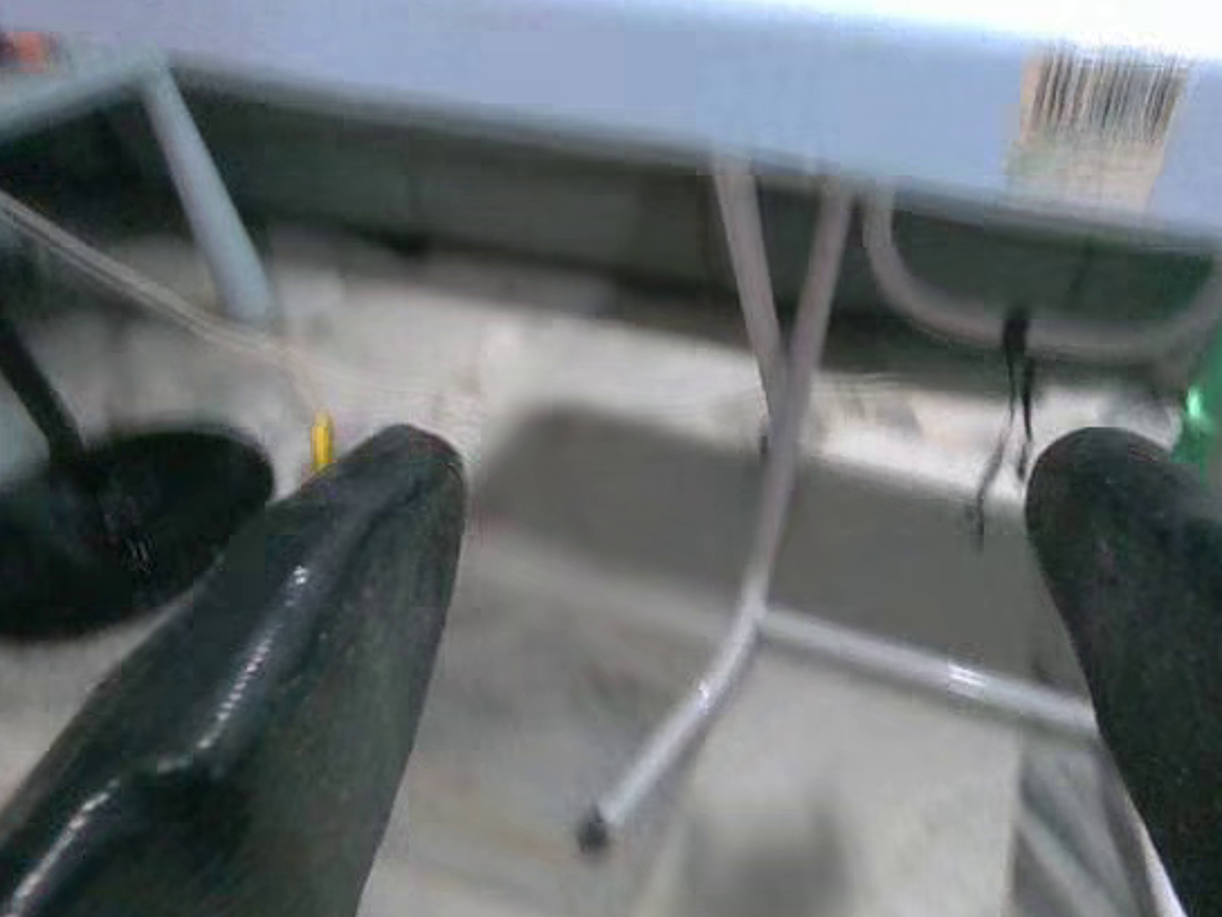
Q: Could you tell me whether the barcode sticker would fit into a gap 13 millimeters wide?
Options: No | Yes
A: No
